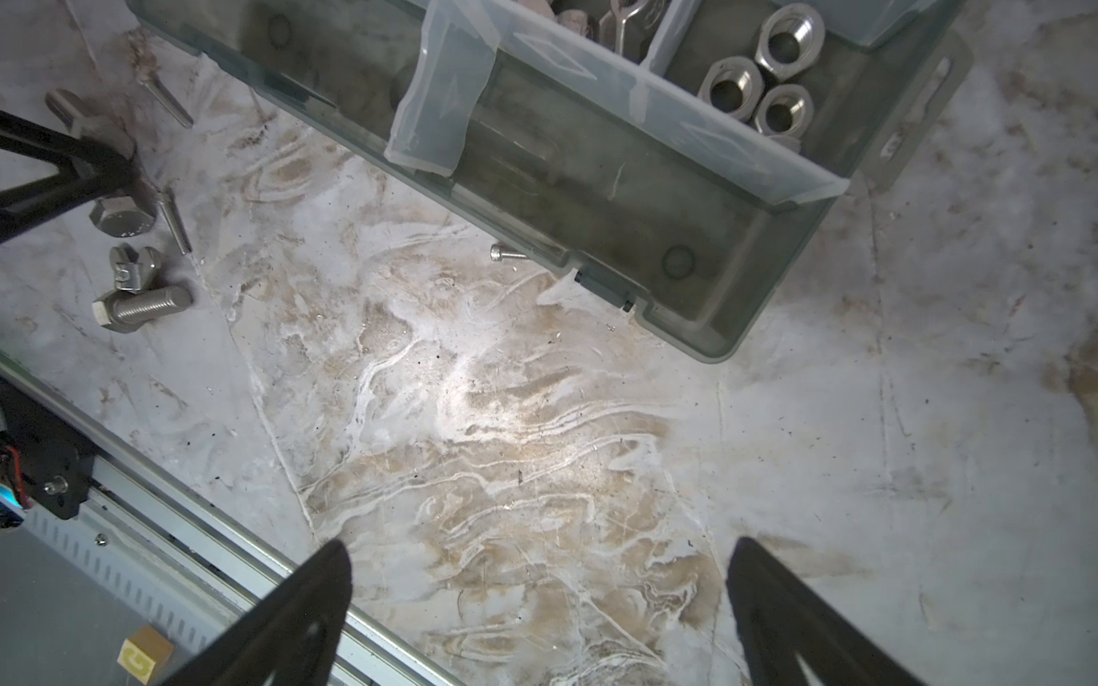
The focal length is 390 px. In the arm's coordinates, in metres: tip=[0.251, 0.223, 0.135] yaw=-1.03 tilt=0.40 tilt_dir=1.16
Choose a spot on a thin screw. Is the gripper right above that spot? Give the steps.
Thin screw: at (146, 79)
Where the gripper would land: (589, 405)
Gap right in the image ≈ -0.261 m
Gap up in the image ≈ 0.175 m
Image right, in the arm's axes = (cos(yaw), sin(yaw)) = (cos(-1.03), sin(-1.03)) = (0.515, -0.857)
Image up, in the arm's axes = (-sin(yaw), cos(yaw)) = (0.857, 0.515)
Move = gap right × image right + gap up × image up = -0.261 × (0.515, -0.857) + 0.175 × (0.857, 0.515) = (0.016, 0.314) m
New position = tip + move = (0.251, 0.223) + (0.016, 0.314) = (0.267, 0.537) m
Distance to move = √(0.016² + 0.314²) = 0.314 m
Lined up (within 0.02 m)? 0.314 ≥ 0.02, so no
